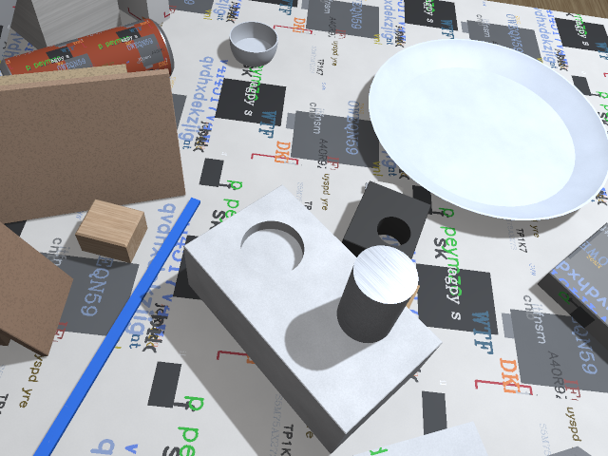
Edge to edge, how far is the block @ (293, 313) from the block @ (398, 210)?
~0.02 m
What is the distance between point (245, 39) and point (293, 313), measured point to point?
~0.33 m
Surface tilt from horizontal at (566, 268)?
~0°
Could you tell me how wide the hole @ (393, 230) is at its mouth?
~0.03 m
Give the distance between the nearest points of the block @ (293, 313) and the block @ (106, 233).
~0.05 m
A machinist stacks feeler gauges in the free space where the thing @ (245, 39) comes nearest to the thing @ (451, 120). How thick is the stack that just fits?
~0.10 m
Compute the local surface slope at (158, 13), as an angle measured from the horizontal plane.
~90°
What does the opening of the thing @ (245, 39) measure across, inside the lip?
~0.05 m
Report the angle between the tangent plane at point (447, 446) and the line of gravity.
~90°
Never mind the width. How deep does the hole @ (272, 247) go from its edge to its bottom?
~0.01 m
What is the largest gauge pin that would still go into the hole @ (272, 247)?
~0.04 m
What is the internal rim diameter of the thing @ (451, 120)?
~0.22 m
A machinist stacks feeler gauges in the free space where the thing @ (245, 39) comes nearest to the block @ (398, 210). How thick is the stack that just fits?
~0.18 m
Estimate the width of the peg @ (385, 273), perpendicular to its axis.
~0.04 m
